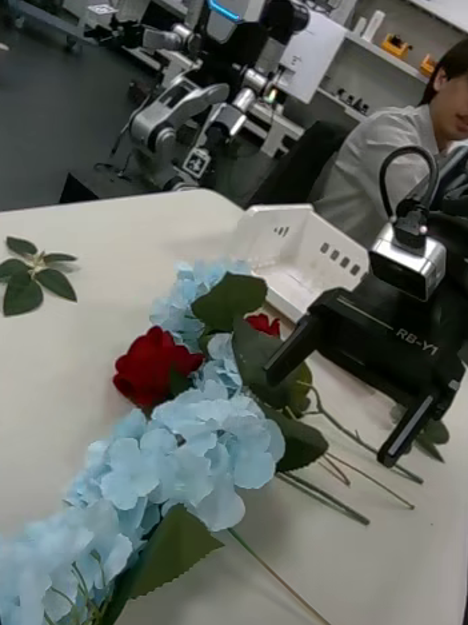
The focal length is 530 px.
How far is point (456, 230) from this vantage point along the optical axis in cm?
37.3

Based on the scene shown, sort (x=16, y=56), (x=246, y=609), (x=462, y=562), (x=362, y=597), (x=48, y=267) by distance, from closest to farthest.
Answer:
(x=246, y=609) → (x=362, y=597) → (x=462, y=562) → (x=48, y=267) → (x=16, y=56)

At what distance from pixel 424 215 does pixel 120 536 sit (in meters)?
0.276

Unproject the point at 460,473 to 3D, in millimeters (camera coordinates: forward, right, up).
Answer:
(725, 321, -228)

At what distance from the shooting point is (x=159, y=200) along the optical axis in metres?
1.025

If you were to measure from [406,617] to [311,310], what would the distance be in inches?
12.13

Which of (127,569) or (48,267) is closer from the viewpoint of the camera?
(127,569)

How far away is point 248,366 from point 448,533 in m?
0.322

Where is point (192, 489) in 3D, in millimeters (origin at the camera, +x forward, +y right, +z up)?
(349, -28, -120)

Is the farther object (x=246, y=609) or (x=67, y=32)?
(x=67, y=32)

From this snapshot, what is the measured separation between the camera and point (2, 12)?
17.231ft

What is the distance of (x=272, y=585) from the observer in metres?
0.424

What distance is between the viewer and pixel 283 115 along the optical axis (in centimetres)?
328.0

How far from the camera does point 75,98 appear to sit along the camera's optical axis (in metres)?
4.191

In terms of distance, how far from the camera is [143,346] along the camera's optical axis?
0.514 metres

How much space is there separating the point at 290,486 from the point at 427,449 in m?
0.296

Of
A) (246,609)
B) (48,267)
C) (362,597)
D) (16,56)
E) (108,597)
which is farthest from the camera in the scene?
(16,56)

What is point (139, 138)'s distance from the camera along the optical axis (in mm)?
2208

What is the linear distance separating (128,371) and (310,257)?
0.625 m

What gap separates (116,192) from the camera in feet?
8.337

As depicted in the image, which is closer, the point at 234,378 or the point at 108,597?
the point at 108,597

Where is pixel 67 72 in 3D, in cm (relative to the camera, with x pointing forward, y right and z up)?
(468.9, -146.7, 210.9)

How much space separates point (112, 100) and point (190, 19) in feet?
8.170
